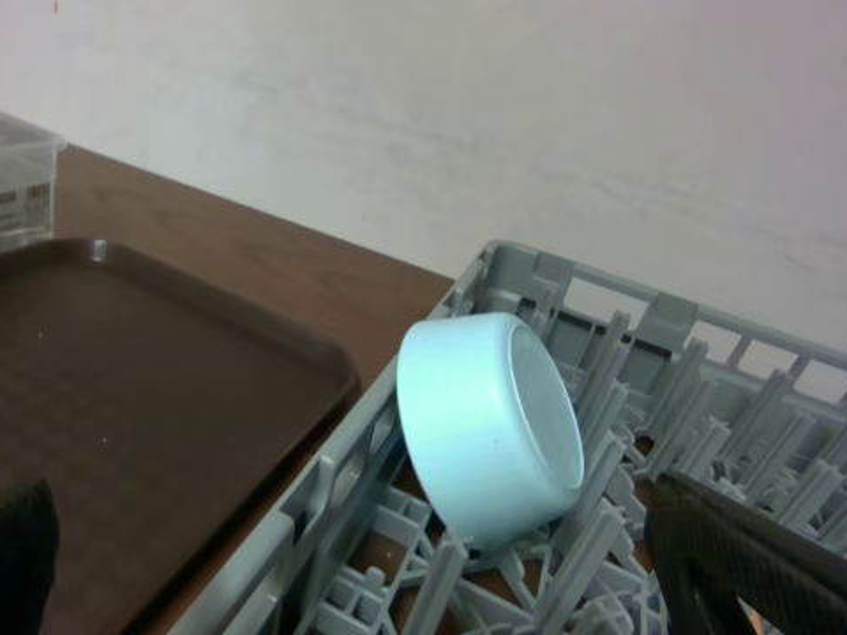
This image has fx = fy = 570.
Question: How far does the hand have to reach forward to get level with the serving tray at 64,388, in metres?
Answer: 0.234 metres

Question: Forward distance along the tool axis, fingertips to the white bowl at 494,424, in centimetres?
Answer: 13.2 centimetres

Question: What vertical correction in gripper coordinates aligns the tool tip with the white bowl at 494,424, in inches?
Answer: 2.9 inches down

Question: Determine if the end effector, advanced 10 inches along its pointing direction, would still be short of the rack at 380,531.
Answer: no

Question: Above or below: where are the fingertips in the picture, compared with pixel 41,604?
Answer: above

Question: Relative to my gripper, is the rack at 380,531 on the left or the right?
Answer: right

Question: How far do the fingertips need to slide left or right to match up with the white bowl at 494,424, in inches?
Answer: 2.3 inches to the right

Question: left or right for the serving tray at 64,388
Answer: left

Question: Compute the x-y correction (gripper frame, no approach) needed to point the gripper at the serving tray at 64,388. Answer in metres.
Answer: 0.185 metres to the left, then 0.120 metres down

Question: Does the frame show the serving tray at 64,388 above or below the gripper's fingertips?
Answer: above

